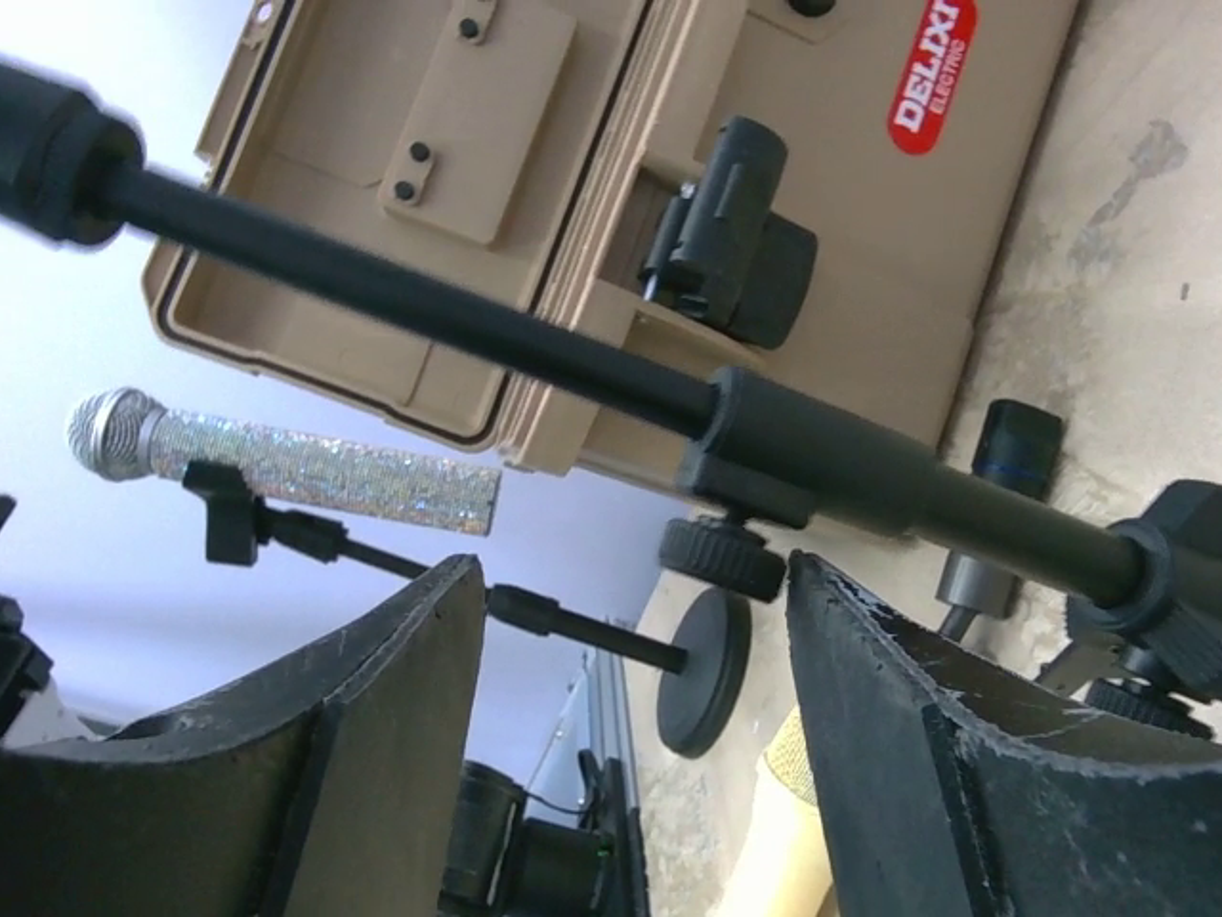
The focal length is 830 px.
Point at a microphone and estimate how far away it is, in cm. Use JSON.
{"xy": [136, 440], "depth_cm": 43.5}
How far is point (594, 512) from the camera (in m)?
0.788
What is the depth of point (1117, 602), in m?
0.161
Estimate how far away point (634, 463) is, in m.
0.329
